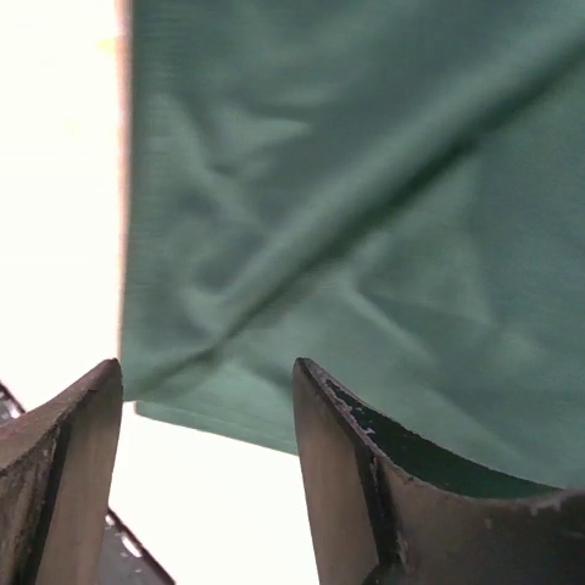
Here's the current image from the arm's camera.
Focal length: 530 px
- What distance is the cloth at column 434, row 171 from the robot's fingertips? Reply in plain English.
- The gap from the gripper tips to the cloth at column 434, row 171 is around 88 millimeters.
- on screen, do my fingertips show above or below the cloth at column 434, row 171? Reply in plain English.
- In the picture, the fingertips are below the cloth at column 434, row 171.
